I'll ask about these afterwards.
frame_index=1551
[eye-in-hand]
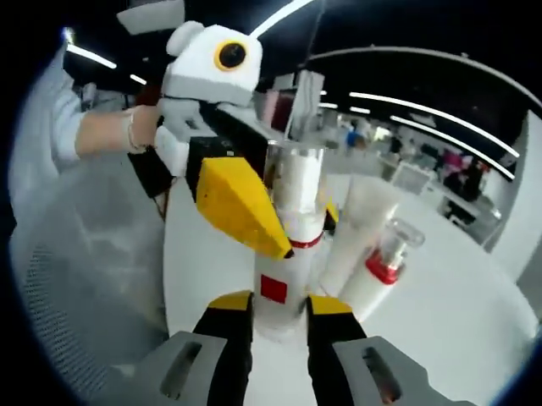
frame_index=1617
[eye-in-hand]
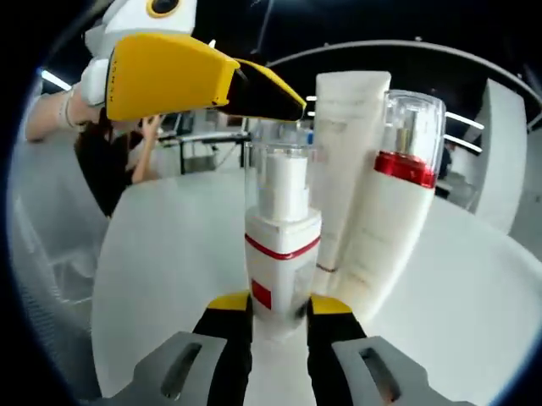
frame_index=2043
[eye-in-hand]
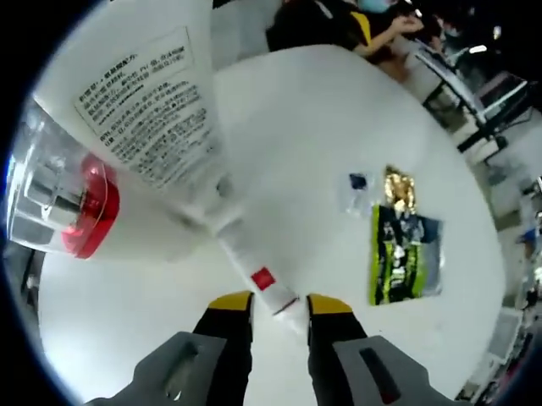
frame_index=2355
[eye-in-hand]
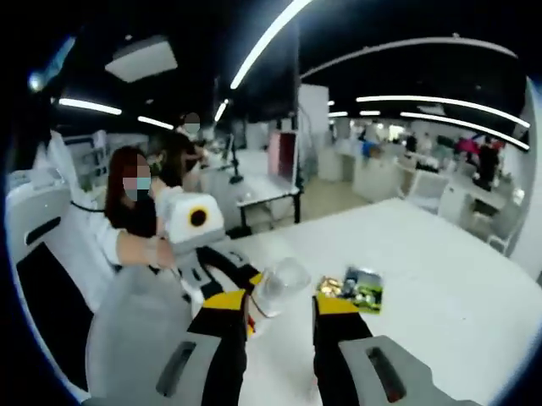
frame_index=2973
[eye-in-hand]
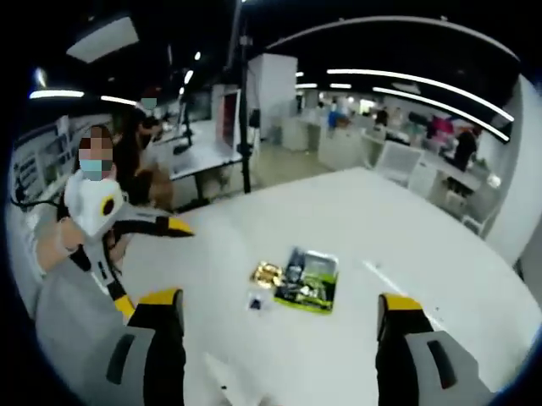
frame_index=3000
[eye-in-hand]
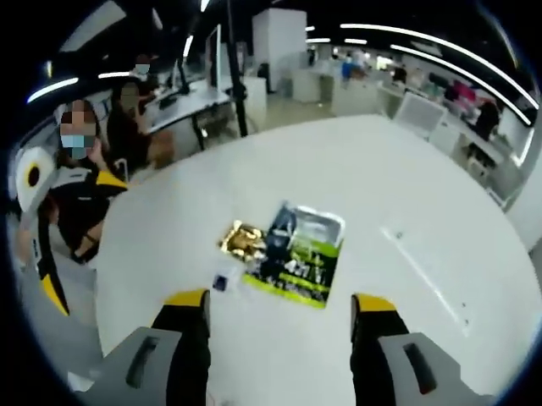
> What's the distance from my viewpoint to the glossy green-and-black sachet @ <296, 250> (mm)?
Approx. 258 mm.
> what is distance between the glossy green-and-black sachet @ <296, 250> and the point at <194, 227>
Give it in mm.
Approx. 184 mm.
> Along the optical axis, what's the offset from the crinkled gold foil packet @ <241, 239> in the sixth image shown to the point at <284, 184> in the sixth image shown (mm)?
Approx. 84 mm.
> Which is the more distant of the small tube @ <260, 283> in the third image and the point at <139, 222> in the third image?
The point at <139, 222> in the third image.
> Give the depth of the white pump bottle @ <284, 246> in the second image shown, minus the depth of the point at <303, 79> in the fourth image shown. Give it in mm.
-3561 mm.
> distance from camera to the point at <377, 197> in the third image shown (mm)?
Approx. 201 mm.
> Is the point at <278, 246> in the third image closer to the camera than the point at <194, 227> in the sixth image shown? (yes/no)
Yes.
